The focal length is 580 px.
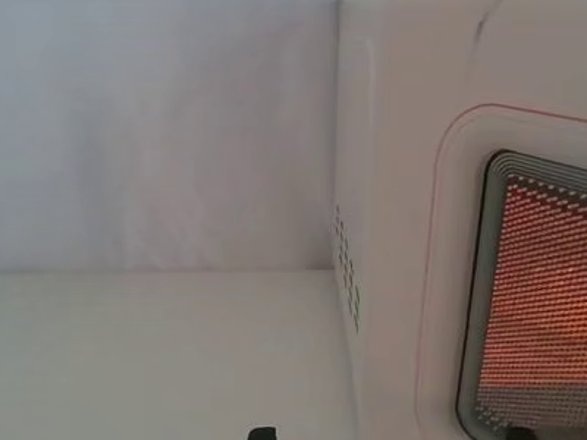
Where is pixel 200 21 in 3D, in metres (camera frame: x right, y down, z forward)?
(-0.076, -0.166, 0.504)

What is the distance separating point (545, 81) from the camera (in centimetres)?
20.6

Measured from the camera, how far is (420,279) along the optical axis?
263mm

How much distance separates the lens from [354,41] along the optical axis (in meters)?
0.398

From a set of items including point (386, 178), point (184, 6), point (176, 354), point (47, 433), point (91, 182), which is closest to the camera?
point (386, 178)

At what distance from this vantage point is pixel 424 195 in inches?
9.79

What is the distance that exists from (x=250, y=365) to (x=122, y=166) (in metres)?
0.227

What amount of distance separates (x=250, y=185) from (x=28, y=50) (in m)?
0.213

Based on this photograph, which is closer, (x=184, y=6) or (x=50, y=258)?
(x=184, y=6)

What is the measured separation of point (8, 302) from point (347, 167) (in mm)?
313

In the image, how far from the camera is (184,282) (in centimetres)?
55.8

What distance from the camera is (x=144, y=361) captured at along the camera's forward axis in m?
0.440

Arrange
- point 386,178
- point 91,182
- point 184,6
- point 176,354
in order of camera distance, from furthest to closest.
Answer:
point 91,182, point 184,6, point 176,354, point 386,178

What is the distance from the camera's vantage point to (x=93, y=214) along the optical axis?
563 mm

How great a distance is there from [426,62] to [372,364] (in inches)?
5.71

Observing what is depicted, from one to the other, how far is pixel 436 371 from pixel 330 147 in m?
0.297

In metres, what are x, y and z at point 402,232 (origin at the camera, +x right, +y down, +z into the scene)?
(0.049, 0.006, 0.255)

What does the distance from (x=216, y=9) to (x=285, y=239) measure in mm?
214

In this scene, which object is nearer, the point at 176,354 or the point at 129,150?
the point at 176,354

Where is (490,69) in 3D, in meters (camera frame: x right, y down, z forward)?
(0.079, -0.060, 0.228)

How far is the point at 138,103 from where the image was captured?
0.528 meters

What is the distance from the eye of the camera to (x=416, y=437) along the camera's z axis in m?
0.292
